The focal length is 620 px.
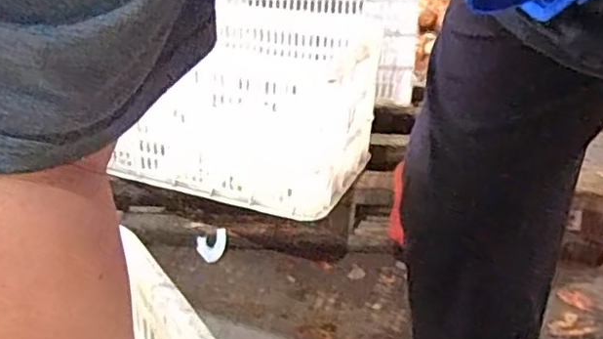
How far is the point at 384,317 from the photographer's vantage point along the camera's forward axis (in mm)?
1118

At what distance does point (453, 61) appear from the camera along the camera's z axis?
576 mm

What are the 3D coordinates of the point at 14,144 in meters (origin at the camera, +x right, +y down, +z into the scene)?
(-0.106, -0.009, 0.222)

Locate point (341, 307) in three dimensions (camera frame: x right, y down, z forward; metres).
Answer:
(0.071, 0.252, 1.132)

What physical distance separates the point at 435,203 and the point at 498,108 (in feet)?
0.342

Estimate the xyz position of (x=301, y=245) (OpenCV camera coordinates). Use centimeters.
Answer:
(-0.2, 15.8, 127.8)

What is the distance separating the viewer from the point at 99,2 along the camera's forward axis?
20.4 centimetres

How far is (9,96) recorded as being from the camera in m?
0.212

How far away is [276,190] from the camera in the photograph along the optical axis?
1108 mm

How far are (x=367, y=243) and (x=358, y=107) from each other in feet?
0.948

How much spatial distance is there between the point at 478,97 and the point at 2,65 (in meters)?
0.449

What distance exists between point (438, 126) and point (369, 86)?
61.4 cm

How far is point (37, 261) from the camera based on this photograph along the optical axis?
9.26 inches

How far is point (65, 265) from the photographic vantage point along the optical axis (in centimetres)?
24.5

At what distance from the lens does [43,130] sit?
22.4 cm

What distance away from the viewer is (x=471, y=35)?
56.6 cm
